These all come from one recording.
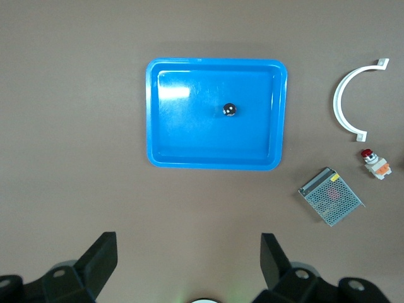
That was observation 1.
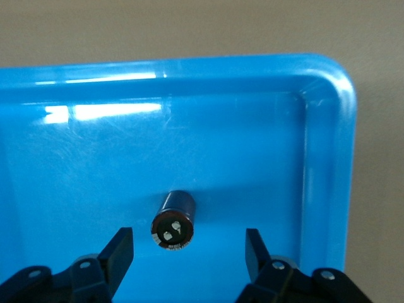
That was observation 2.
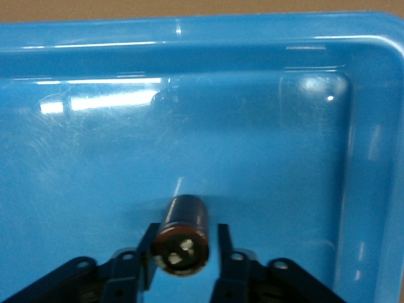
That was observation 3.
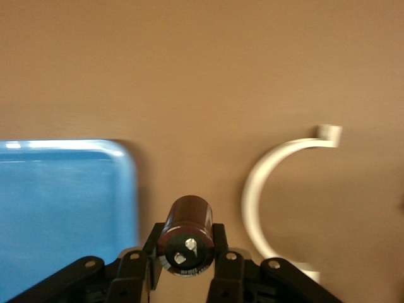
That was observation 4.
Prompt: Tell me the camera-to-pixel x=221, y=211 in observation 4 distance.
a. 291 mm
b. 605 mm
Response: a

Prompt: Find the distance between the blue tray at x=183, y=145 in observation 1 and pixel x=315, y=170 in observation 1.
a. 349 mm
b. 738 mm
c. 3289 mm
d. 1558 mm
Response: a

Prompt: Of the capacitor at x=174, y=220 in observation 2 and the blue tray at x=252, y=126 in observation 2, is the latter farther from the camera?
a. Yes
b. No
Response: a

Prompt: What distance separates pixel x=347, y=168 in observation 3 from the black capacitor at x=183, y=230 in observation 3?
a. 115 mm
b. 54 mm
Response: a

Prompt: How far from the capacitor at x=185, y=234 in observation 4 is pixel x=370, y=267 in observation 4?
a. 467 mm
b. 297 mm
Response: b

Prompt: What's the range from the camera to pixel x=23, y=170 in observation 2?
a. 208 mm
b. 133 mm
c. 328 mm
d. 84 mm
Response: a

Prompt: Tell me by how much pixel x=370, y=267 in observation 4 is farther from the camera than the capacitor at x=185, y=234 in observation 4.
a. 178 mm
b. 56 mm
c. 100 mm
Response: a

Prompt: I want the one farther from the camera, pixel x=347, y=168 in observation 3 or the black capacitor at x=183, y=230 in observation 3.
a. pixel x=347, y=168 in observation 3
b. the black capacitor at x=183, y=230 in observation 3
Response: a

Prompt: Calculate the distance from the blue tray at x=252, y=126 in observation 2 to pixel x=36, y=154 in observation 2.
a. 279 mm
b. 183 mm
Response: b

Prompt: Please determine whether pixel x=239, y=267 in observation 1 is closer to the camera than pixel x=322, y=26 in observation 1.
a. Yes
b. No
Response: b

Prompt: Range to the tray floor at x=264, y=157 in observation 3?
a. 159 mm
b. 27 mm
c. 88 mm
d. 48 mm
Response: a

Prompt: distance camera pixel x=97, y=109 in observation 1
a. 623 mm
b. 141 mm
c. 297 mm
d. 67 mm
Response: a

